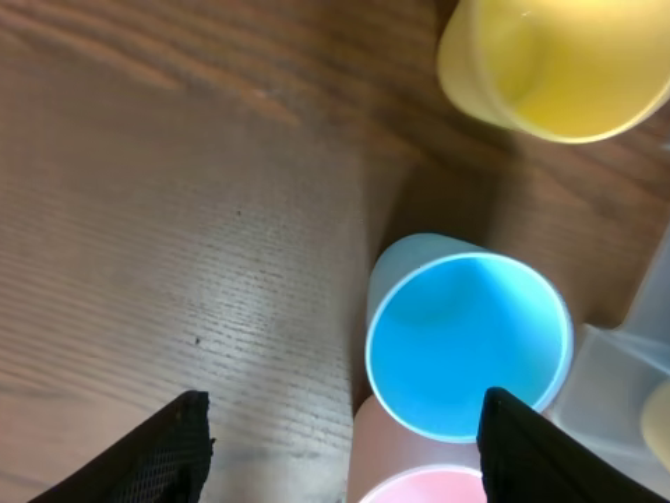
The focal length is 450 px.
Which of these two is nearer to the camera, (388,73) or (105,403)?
(388,73)

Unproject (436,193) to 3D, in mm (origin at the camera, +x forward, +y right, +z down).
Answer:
(240, 53, -31)

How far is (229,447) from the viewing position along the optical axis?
271 mm

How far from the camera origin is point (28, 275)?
0.24 meters

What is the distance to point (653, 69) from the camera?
0.16 meters

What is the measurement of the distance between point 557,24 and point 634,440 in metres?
0.24

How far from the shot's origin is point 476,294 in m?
0.24

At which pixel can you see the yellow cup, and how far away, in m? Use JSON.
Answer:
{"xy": [577, 63], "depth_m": 0.197}

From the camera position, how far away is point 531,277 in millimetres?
171

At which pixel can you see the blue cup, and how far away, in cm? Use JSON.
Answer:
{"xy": [468, 336], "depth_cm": 22.8}

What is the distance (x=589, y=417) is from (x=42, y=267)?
1.070 ft

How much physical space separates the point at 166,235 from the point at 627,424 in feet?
0.96

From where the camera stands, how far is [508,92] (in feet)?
0.74

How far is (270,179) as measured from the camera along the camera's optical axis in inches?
9.26

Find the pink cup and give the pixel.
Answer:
(427, 481)

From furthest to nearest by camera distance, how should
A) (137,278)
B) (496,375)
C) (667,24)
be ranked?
(137,278) → (496,375) → (667,24)

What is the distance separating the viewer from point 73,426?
0.26 metres

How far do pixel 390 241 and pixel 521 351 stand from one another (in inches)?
3.40

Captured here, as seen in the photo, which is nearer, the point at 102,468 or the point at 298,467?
the point at 102,468

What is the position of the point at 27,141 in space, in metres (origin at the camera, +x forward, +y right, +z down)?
(0.227, -0.155, -0.055)
